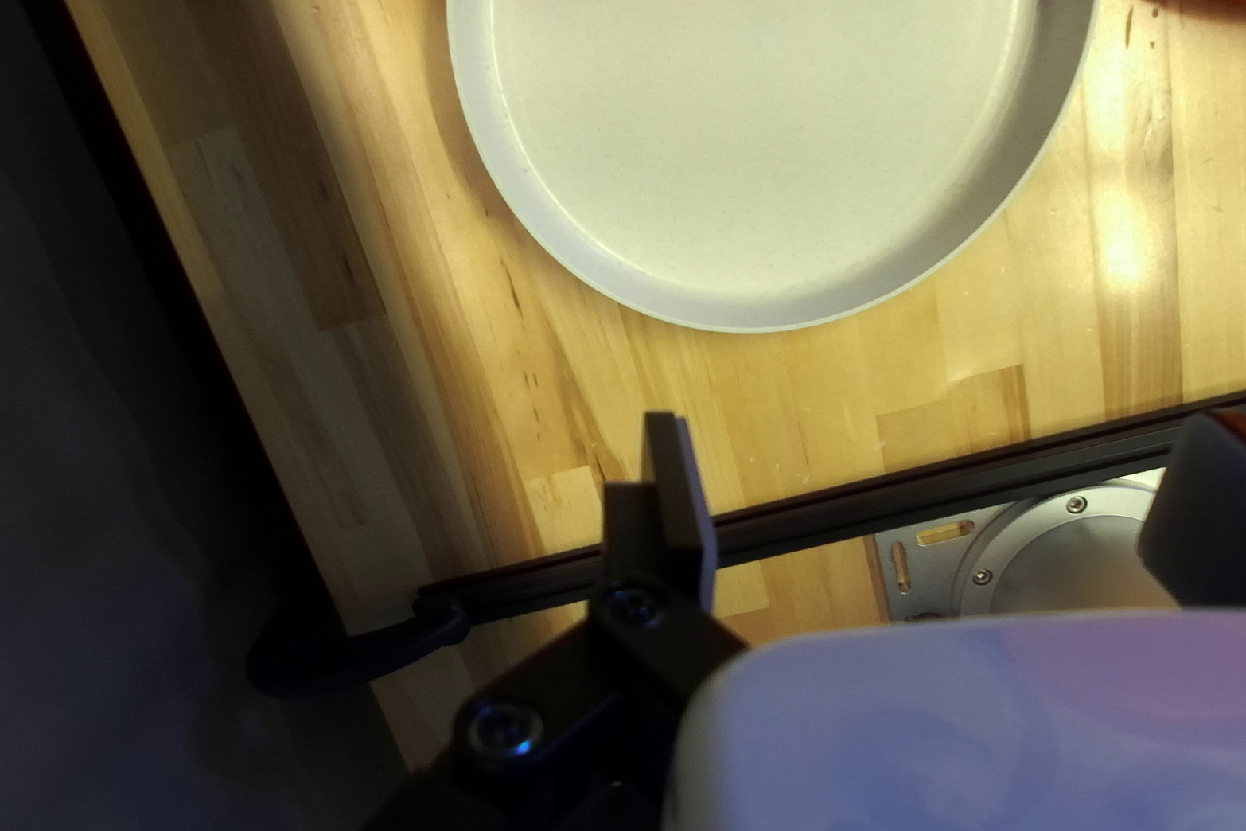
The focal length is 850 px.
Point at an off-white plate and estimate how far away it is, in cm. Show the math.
Pixel: (754, 154)
Edges: (486, 165), (1030, 165)
Size in the image = 1030 - 486 = 544 px
Real size: about 22.3 cm
Depth = focal length * real size / size in the image = 850 * 22.3 / 544 = 34.8 cm
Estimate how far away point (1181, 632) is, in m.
0.077
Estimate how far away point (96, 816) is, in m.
0.379
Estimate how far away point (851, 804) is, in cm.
6.5
